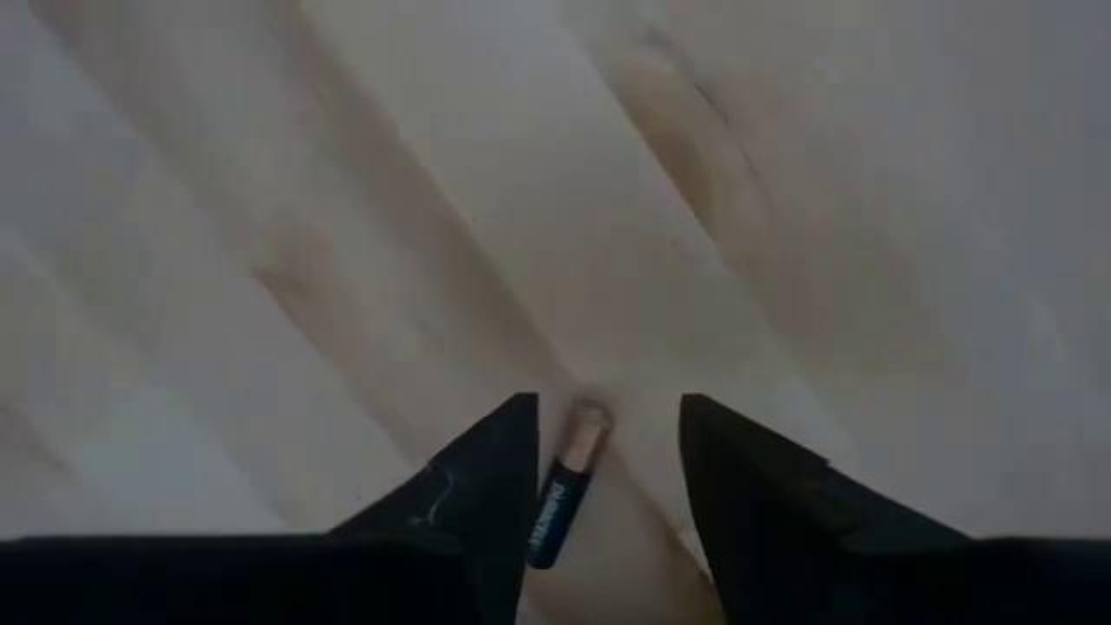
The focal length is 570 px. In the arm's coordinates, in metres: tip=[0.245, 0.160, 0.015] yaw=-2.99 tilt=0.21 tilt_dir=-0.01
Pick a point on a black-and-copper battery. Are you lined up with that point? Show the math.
Black-and-copper battery: pixel (592, 422)
Spot straight below the gripper: (625, 366)
Error right in the picture ≈ -0.007 m
Error up in the picture ≈ -0.015 m
Picture right, in the arm's axes = (cos(yaw), sin(yaw)) = (cos(-2.99), sin(-2.99)) = (-0.989, -0.151)
Picture up, in the arm's axes = (-sin(yaw), cos(yaw)) = (0.151, -0.989)
Move = error right × picture right + error up × picture up = -0.007 × (-0.989, -0.151) + (-0.015) × (0.151, -0.989) = (0.005, 0.016) m
Goal = tip + move = (0.245, 0.160) + (0.005, 0.016) = (0.250, 0.176) m
Distance to move = √(0.005² + 0.016²) = 0.017 m
Lined up (within 0.02 m)? 0.017 < 0.02, so yes
